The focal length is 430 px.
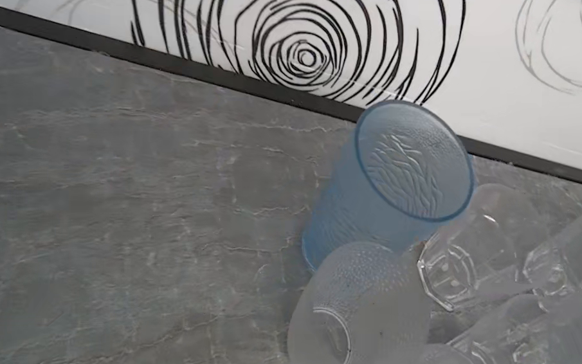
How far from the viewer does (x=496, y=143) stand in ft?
1.739

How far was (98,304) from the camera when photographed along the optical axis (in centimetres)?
30.8

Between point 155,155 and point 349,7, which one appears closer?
point 155,155

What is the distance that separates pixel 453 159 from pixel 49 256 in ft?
0.901

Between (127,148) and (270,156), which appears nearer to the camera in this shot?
(127,148)

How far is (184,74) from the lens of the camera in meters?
0.429

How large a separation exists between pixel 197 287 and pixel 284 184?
112 millimetres

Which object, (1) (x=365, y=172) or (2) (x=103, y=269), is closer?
(1) (x=365, y=172)

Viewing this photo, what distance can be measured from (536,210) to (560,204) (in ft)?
0.146

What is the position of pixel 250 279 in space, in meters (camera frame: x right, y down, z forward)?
(-0.029, 0.071, 0.342)

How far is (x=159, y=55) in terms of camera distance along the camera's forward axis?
1.445 feet

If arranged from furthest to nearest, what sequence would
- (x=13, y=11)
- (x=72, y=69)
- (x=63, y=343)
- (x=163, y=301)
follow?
(x=13, y=11) > (x=72, y=69) > (x=163, y=301) > (x=63, y=343)

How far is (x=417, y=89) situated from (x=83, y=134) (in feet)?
1.078

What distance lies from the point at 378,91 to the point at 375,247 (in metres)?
0.253

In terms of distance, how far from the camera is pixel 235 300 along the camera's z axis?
0.330 m

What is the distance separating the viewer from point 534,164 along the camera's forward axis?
527mm

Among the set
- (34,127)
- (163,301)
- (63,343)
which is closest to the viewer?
(63,343)

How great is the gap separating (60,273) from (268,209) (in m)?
0.151

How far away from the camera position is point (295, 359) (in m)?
0.308

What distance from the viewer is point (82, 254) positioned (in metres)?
0.320

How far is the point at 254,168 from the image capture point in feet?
1.281

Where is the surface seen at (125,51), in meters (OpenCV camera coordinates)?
(-0.148, -0.111, 0.426)

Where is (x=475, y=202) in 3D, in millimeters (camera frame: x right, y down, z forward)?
(201, 21, 444)
